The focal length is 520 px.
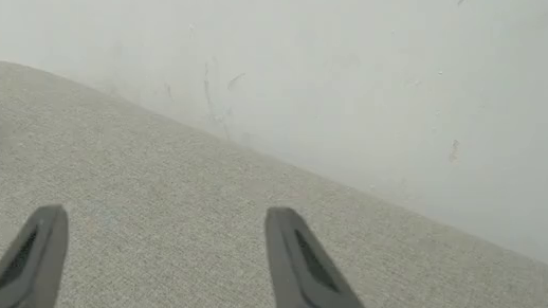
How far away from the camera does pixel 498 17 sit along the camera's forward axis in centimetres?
42.1

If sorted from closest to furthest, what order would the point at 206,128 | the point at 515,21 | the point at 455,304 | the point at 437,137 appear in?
the point at 455,304
the point at 515,21
the point at 437,137
the point at 206,128

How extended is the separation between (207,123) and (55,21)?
0.267 meters

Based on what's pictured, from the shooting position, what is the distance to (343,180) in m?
0.544

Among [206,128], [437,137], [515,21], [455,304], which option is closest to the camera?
[455,304]

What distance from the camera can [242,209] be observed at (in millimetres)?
346

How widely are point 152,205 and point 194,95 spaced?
0.290m

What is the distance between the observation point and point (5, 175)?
0.332 m

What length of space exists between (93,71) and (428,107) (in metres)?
0.422

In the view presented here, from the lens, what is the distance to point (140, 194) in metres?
0.337

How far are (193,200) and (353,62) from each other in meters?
0.222

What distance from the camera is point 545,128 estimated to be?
440mm

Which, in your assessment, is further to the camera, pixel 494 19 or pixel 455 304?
pixel 494 19

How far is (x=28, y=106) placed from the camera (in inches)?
17.35

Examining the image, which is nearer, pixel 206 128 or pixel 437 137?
pixel 437 137

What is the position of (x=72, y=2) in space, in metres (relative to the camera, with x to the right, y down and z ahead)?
(-0.256, -0.194, 0.632)

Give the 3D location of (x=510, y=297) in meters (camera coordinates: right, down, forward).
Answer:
(0.130, 0.081, 0.322)

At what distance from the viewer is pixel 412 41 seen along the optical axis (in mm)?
458

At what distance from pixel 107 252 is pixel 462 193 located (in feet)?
1.084

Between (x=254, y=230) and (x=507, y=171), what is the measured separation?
24.6 cm

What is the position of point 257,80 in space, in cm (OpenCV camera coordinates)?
(-1.9, -7.5, 54.9)

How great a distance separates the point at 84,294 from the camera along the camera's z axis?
0.251 m

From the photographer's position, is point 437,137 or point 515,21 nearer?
point 515,21
